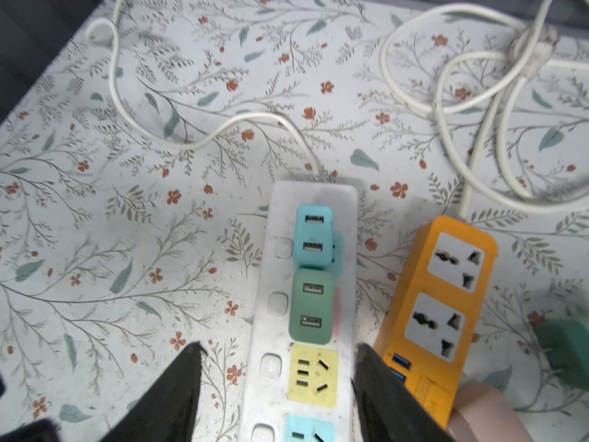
Of the spot at (500, 196) and the spot at (455, 317), which lies nearer to the camera? Answer: the spot at (455, 317)
Estimate how far from the lens the spot at (44, 145) is. Answer: approx. 295 mm
What's the camera depth reading for the spot at (368, 159)? Answer: approx. 266 mm
distance the spot at (118, 147) and the spot at (260, 425) Answer: approx. 310 mm
does the camera sit more than 200 mm from the spot at (118, 147)
Reply YES or NO. Answer: YES
Now find how far the spot at (368, 159) is from the spot at (180, 197). Answer: approx. 205 mm
Tell me how far into the scene the spot at (260, 425) sits, measured from the camera. Answer: approx. 174 mm
